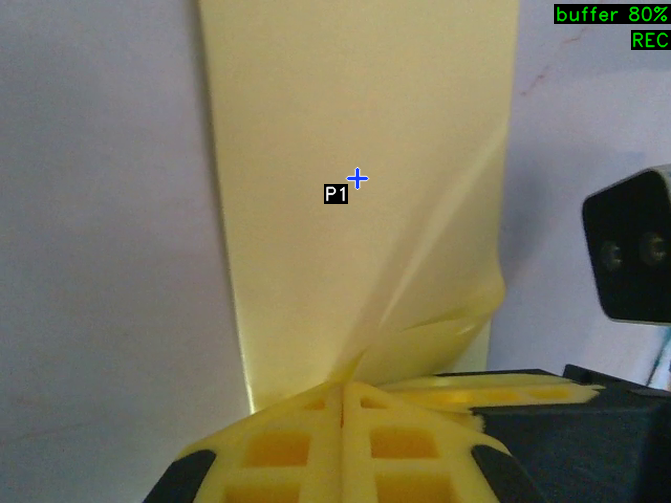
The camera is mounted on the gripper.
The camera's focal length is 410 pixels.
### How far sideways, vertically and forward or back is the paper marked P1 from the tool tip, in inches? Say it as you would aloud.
Zero inches to the right, two inches up, one inch forward

